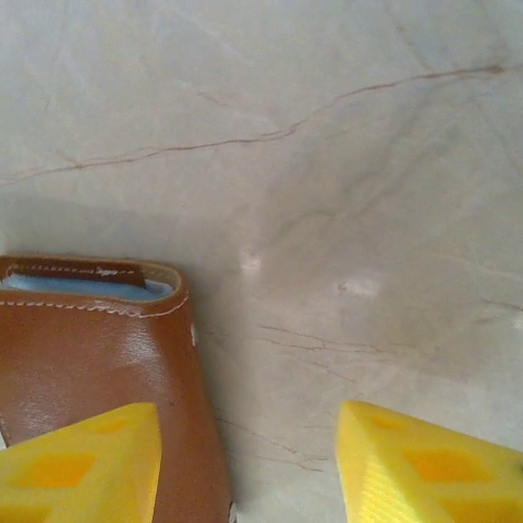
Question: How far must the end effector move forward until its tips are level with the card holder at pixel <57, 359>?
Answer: 2.4 cm.

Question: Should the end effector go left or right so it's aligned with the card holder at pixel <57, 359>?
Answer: Left.

